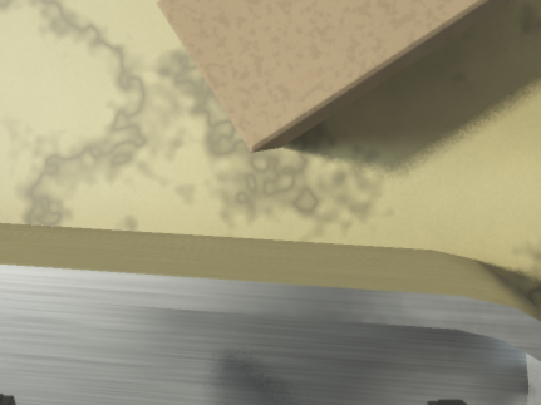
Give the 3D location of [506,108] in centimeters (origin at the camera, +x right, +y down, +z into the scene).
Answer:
(5.6, -2.2, 16.6)

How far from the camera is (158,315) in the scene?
0.585ft

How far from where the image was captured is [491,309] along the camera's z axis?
0.122 m

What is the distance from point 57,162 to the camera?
18.1cm

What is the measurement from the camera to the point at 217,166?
0.578 ft

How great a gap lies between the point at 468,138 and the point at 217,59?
0.239 ft

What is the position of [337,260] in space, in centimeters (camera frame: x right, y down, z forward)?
(1.4, 1.2, 15.2)

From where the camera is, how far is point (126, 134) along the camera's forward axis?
178 mm

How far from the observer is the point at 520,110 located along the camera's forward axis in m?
0.166

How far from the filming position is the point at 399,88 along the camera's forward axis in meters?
0.169

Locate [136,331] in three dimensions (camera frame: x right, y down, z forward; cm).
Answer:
(-3.4, 3.2, 18.0)

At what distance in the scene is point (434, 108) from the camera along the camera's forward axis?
6.63 inches

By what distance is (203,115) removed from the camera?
0.575 feet
